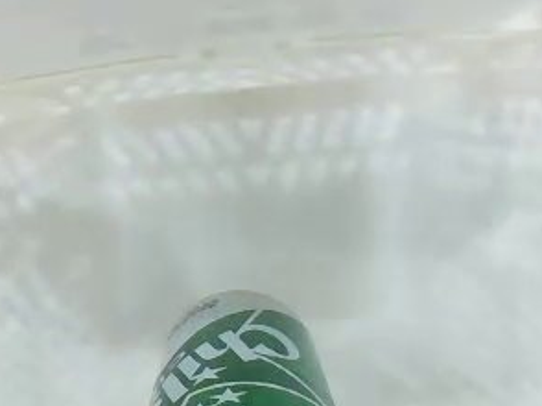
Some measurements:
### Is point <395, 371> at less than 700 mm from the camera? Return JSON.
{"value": true}

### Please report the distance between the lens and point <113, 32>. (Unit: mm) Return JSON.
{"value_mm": 140}

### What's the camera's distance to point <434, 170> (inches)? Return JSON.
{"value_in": 10.6}

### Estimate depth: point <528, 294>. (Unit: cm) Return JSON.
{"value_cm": 27.2}

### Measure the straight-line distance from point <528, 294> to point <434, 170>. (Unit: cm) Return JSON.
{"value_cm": 6.7}

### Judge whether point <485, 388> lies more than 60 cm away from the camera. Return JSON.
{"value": false}

